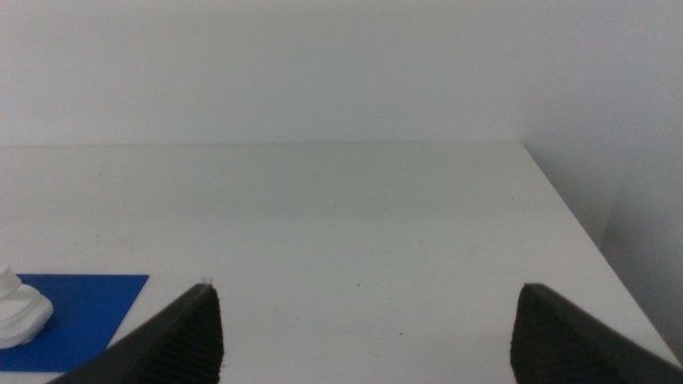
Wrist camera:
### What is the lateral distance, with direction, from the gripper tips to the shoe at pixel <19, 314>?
Left by 225 mm.

